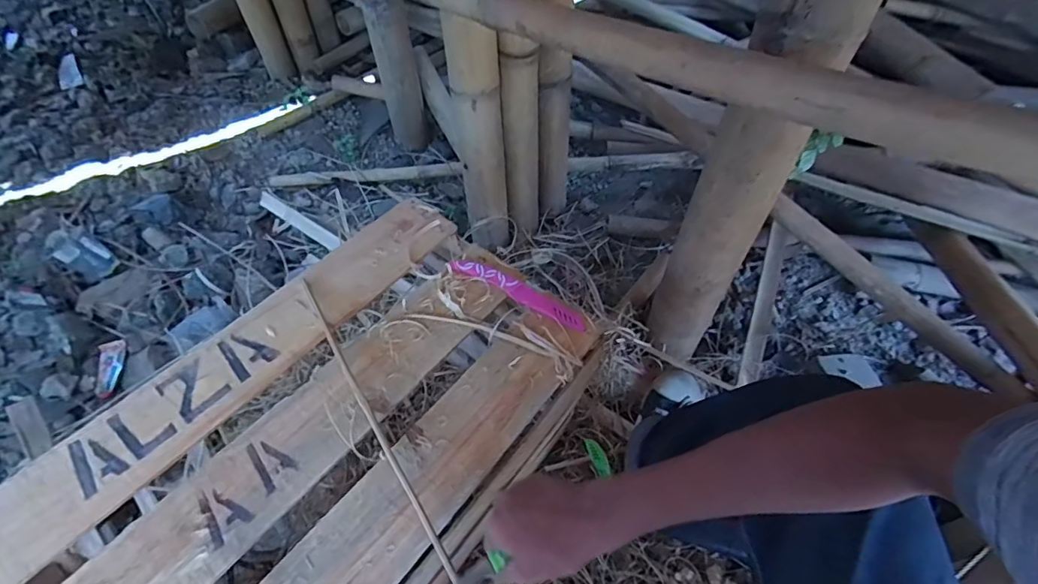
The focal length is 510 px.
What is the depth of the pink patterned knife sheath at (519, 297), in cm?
64.3
